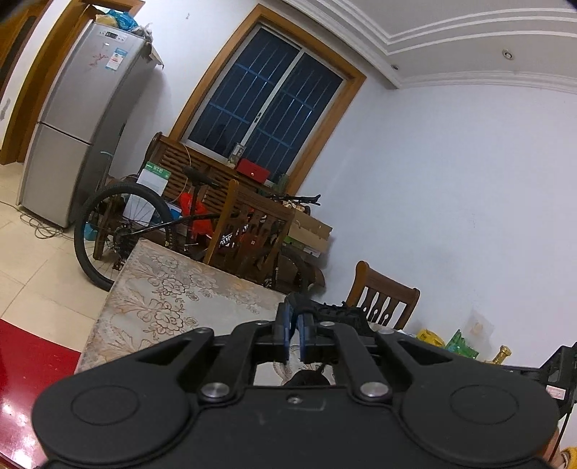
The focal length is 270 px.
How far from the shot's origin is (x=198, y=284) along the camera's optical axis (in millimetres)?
616

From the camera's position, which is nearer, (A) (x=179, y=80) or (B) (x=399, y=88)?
(A) (x=179, y=80)

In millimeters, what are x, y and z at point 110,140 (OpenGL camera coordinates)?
(-1389, 802, -1549)

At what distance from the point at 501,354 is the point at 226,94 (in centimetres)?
267.8

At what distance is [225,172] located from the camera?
7.234ft

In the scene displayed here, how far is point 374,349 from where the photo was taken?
0.09 metres

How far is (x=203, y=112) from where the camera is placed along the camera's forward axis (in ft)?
7.07

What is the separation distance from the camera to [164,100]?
6.040 feet

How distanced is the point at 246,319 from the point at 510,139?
167.6 centimetres

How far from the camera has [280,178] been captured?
2.54 m

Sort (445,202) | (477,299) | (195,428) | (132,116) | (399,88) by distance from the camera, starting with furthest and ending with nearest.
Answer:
(399,88)
(132,116)
(445,202)
(477,299)
(195,428)

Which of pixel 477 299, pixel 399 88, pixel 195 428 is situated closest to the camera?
pixel 195 428

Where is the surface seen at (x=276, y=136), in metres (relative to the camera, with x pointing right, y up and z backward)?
(-0.181, 1.085, -2.488)

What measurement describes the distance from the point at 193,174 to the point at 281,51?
1679 millimetres

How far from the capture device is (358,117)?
2.44 meters

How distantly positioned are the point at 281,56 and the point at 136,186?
188.0 centimetres

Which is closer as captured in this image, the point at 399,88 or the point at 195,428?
the point at 195,428

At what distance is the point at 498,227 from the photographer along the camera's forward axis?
108.5 cm

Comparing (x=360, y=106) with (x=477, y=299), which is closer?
(x=477, y=299)

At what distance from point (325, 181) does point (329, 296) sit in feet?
3.84

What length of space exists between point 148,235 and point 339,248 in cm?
139.1

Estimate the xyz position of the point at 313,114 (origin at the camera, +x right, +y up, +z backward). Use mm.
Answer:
(183, 1350, -2500)

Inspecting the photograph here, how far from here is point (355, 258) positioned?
6.253 feet
